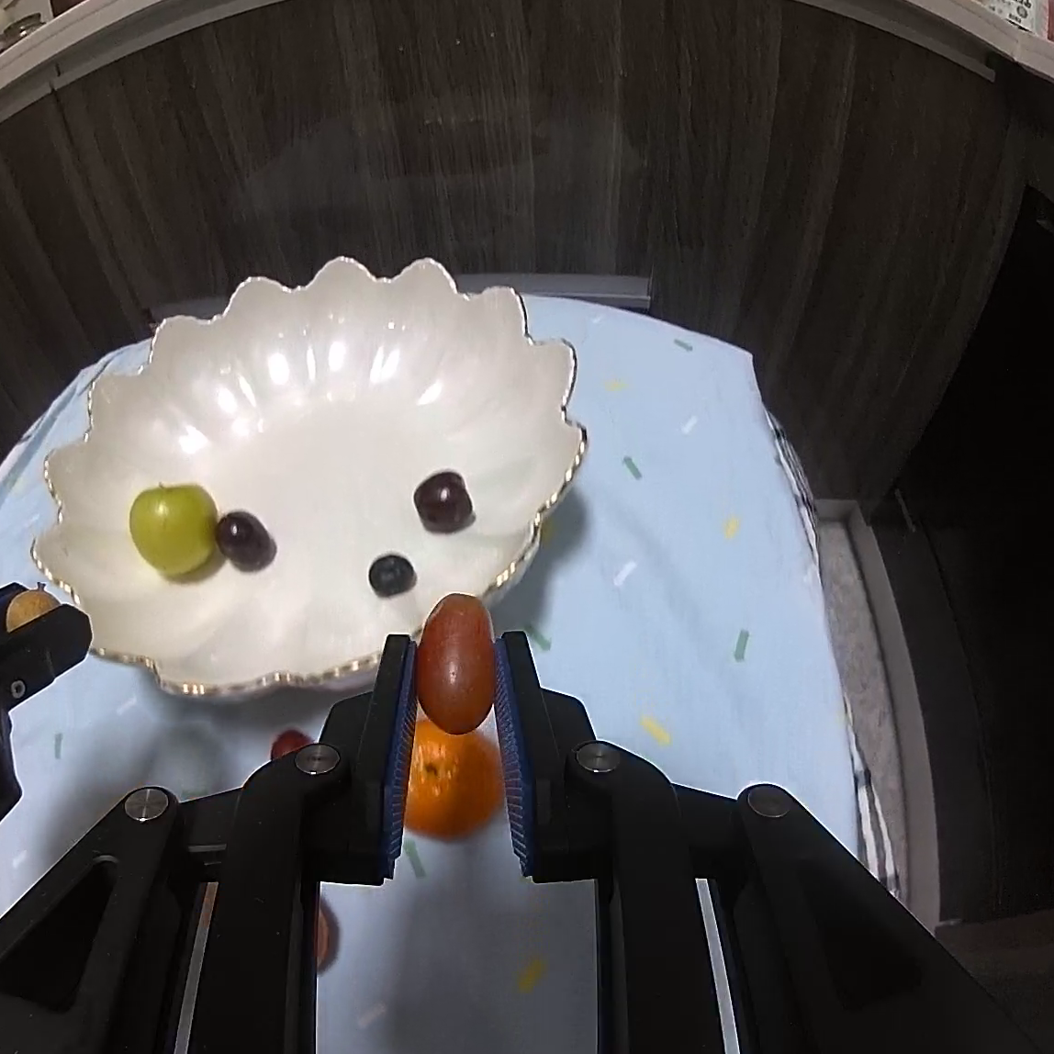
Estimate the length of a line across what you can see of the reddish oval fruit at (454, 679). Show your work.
Real size ≈ 3.0 cm
Endpoints: (454, 594), (454, 734)
Size in pixels = 734 − 594 = 140 px
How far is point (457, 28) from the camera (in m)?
0.338
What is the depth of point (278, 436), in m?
0.337
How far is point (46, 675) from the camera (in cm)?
12.2
